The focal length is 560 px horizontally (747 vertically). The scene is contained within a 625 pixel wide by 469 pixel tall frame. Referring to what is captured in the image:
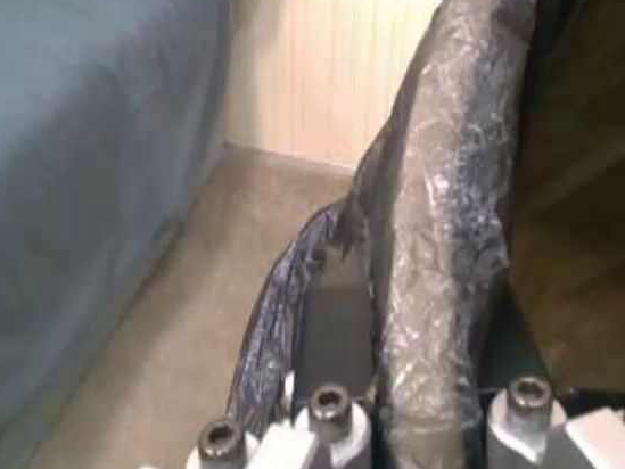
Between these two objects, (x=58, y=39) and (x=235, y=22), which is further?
(x=235, y=22)

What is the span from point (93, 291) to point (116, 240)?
1.95 inches

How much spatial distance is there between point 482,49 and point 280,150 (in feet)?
2.949

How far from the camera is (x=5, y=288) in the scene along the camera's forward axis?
1.474 ft

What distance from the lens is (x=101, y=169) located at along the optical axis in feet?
1.825

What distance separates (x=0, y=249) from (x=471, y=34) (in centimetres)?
40.7

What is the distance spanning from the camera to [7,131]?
0.463 metres

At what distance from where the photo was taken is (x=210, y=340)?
0.738 metres

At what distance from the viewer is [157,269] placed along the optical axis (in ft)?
2.708

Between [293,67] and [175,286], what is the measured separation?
1.126 feet

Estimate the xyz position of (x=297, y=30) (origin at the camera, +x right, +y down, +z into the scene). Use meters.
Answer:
(-0.023, -0.247, 0.923)

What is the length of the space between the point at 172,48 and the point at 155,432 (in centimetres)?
33.2

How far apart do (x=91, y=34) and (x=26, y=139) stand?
14.8 centimetres

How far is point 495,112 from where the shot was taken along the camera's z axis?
0.445 feet

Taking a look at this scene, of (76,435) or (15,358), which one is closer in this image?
(15,358)

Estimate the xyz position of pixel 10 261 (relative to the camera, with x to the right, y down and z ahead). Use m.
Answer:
(-0.234, 0.016, 0.452)

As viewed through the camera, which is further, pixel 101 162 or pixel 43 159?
pixel 101 162

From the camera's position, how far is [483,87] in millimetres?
139

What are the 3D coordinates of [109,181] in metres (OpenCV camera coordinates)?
(-0.200, -0.038, 0.572)

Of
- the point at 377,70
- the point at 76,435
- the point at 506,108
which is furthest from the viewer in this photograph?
the point at 377,70

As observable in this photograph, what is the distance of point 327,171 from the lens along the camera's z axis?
101.7cm

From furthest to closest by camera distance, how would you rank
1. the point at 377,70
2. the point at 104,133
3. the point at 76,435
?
the point at 377,70, the point at 76,435, the point at 104,133

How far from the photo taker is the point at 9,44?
0.550m
